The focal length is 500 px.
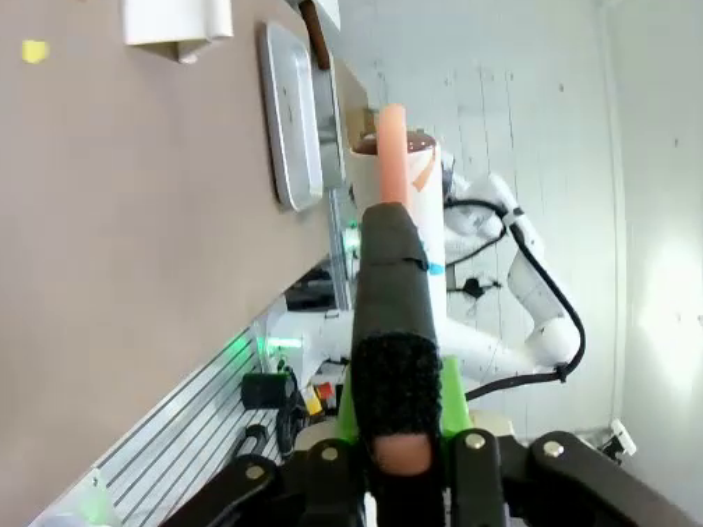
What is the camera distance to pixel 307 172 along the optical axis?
1.15m

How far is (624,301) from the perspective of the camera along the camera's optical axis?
4.01 m

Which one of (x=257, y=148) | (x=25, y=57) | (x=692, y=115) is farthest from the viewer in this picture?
(x=692, y=115)

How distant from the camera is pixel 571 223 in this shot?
403.4 cm

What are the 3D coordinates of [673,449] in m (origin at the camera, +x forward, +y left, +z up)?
(2.882, -2.249, -1.331)

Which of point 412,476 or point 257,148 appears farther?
point 257,148

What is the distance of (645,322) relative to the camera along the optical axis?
11.548 ft

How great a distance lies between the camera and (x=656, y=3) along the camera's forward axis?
262.3 centimetres

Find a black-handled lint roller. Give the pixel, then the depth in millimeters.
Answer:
(392,253), 137 millimeters

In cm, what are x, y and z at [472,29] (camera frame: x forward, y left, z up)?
(394.7, -101.6, 202.5)

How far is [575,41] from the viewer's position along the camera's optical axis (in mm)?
3758

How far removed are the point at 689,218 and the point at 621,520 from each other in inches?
131.49

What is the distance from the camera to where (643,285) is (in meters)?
3.51

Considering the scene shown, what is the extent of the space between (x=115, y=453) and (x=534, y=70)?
4.25 meters

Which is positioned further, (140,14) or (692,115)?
(692,115)

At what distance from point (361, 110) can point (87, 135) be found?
2.16m

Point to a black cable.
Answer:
[575,319]

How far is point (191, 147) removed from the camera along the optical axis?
22.98 inches

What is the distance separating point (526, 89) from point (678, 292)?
6.906 feet
